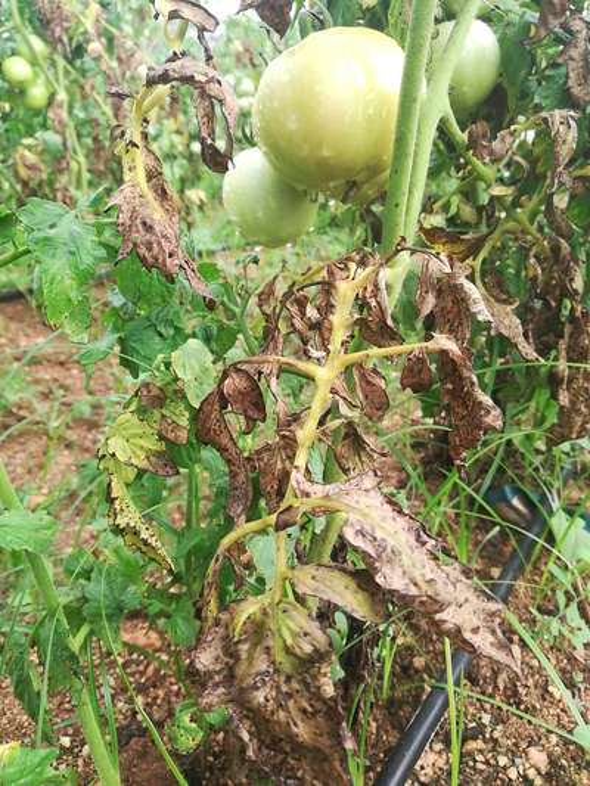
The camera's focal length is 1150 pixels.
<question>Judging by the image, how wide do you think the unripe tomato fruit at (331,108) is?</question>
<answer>Around 7.0 centimetres</answer>
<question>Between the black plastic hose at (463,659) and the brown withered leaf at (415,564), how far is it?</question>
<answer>Around 30.1 centimetres</answer>
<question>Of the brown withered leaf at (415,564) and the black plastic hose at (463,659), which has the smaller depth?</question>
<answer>The brown withered leaf</answer>
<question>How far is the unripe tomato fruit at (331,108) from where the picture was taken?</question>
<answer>Around 55.4 centimetres</answer>
